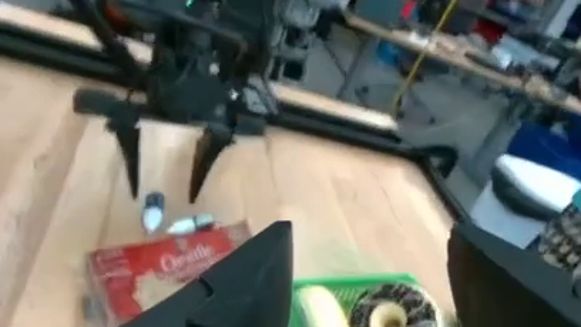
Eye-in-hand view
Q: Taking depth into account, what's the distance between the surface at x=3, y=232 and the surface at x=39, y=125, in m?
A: 0.173 meters
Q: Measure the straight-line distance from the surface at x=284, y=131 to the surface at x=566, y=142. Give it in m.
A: 2.893 meters
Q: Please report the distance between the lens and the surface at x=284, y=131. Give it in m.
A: 0.748 meters
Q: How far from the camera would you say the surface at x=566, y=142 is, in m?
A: 2.960 meters
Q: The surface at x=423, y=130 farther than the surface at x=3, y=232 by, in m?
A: 2.908 meters
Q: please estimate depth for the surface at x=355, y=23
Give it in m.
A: 2.189 meters
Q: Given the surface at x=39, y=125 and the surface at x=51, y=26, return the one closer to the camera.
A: the surface at x=39, y=125
